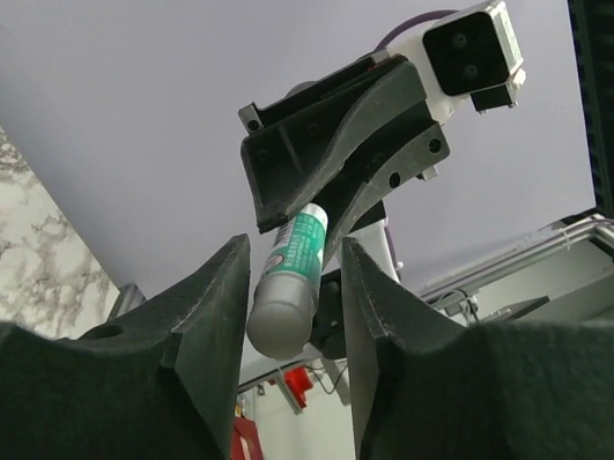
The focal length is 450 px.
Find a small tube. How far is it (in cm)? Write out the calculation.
Pixel: (287, 289)
Edge pixels: (262, 273), (319, 287)
Size in the image = sqrt((319 - 262)^2 + (287 - 273)^2) = 59 px
Physical size ≈ 1.7 cm
Distance from the camera = focal length * physical size / size in the image = 450 * 1.7 / 59 = 13.0 cm
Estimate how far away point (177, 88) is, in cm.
76.5
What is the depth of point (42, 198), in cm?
74.2
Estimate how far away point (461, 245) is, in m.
0.951
